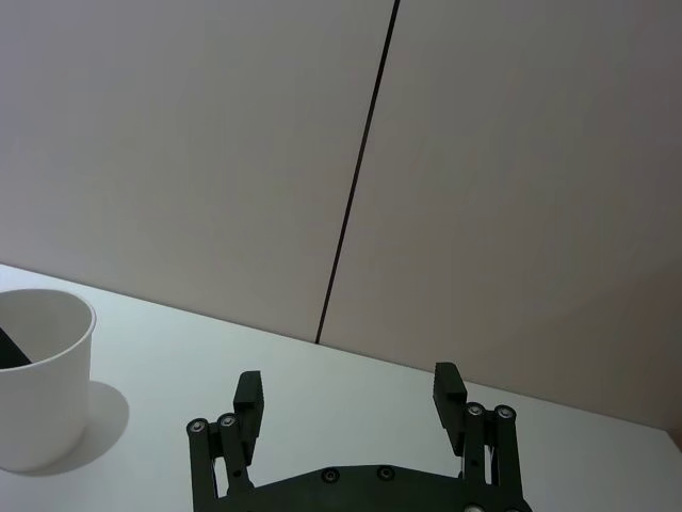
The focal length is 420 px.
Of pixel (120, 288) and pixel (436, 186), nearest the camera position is pixel (436, 186).
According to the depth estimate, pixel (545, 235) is 41 centimetres from the camera.
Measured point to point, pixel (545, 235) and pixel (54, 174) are 51 centimetres apart.
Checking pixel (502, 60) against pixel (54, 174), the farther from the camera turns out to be pixel (54, 174).
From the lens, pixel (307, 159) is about 40 centimetres away.
